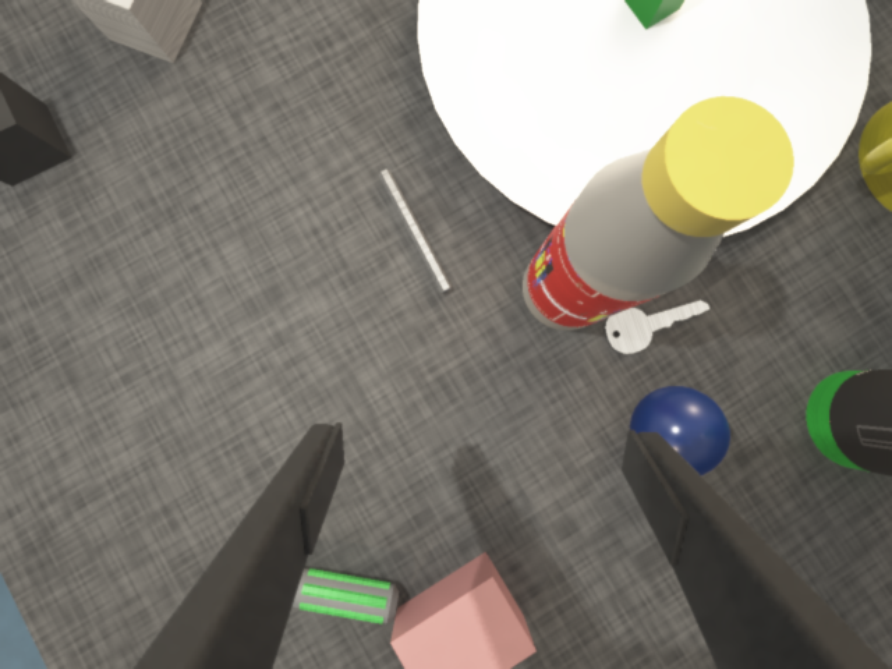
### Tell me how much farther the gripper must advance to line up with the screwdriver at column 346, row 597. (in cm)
Looks like 4.3 centimetres.

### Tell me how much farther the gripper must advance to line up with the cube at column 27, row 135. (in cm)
Looks like 13.1 centimetres.

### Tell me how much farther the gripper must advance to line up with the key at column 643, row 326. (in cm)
Looks like 11.8 centimetres.

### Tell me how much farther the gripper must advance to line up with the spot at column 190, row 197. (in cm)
Looks like 14.6 centimetres.

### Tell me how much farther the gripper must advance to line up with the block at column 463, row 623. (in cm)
Looks like 2.9 centimetres.

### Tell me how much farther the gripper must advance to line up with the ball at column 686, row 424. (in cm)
Looks like 6.2 centimetres.

